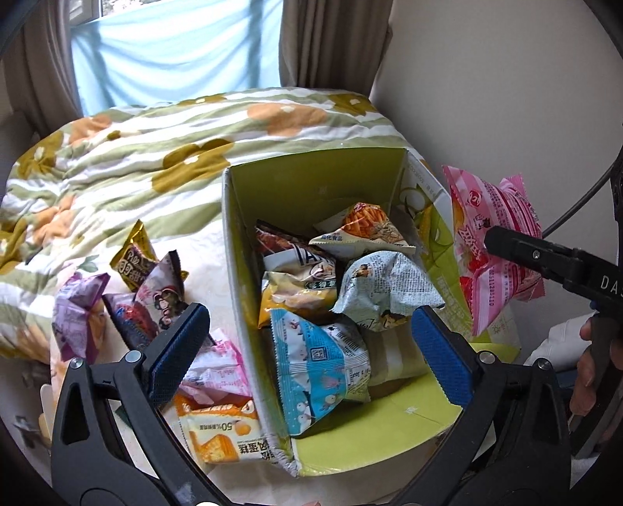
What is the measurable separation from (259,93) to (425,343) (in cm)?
123.4

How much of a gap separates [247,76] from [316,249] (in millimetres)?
1251

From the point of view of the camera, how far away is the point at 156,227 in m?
0.55

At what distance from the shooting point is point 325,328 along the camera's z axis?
9.12 inches

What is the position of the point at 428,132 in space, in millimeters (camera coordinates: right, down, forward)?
(489, -445, 843)

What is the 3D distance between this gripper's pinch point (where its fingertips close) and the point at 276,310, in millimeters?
95

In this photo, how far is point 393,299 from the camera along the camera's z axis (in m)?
0.23

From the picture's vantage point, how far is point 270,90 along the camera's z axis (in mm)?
1046

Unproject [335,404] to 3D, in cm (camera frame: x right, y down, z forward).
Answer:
(2.3, 15.4, 18.6)

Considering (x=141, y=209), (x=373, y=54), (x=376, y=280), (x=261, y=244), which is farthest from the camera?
(x=373, y=54)

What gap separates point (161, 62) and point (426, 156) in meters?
1.40

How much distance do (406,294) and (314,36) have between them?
1.28 m

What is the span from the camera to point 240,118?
2.642 ft

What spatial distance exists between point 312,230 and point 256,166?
12.8 cm

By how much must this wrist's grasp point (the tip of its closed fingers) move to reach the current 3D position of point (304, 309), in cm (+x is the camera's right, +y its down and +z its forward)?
(-0.6, 3.6, 10.6)

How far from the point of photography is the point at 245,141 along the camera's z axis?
77.0 centimetres

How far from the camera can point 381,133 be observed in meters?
0.89

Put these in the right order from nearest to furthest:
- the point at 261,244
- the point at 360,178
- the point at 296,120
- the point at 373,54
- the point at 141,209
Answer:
the point at 261,244 < the point at 360,178 < the point at 141,209 < the point at 296,120 < the point at 373,54

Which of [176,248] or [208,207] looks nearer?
[176,248]

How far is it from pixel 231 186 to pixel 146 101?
1.29 meters

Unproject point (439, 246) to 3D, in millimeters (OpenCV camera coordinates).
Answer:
(173, 9, 292)

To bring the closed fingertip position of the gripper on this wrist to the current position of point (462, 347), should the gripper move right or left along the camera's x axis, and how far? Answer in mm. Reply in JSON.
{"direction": "right", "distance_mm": 58}

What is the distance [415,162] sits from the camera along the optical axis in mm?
306

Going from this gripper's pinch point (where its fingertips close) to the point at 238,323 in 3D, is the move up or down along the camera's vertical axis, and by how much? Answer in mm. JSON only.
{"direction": "down", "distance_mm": 29}

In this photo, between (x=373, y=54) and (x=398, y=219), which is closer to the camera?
(x=398, y=219)

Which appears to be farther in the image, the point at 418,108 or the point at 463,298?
the point at 418,108

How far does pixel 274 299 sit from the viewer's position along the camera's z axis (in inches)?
9.24
